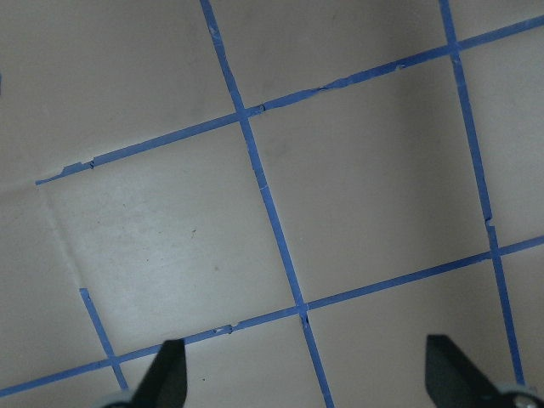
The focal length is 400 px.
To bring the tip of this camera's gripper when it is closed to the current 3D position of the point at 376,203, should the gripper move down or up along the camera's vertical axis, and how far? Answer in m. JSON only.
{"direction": "up", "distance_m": 0.058}

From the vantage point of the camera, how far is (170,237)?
468 mm

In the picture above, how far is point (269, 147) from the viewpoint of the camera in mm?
447

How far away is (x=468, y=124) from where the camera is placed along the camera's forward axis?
0.440m

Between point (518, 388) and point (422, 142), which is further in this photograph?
point (518, 388)

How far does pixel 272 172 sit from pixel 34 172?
0.900ft

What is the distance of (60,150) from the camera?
0.449m

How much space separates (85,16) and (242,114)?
0.196 m

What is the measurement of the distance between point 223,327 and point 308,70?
320mm

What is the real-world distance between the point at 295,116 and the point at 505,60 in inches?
9.24

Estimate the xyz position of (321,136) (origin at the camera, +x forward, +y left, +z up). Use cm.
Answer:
(44.4, -5.4, 7.6)

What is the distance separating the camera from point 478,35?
1.384 feet

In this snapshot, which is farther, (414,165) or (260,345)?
(260,345)

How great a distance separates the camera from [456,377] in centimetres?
11.8

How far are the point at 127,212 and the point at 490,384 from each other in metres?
0.424

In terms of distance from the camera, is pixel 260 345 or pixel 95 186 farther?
pixel 260 345

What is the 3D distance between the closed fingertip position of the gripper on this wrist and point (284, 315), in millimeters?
336

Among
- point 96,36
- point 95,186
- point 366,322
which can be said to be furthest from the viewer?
point 366,322

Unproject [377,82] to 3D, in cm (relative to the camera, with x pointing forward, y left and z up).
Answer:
(43.2, -11.4, 13.3)

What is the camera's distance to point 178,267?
1.560 ft

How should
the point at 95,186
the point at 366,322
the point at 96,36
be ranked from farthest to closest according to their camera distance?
the point at 366,322 → the point at 95,186 → the point at 96,36

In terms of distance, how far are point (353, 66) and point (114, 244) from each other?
0.342m

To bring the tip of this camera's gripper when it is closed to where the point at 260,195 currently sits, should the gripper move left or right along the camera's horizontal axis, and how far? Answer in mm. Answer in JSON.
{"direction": "left", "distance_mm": 27}

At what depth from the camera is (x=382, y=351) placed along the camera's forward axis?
0.495 metres

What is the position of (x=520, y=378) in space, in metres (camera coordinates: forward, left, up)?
(0.500, -0.315, -0.223)

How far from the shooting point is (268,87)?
434mm

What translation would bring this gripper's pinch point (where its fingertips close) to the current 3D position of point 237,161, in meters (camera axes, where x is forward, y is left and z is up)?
(0.290, 0.053, 0.107)
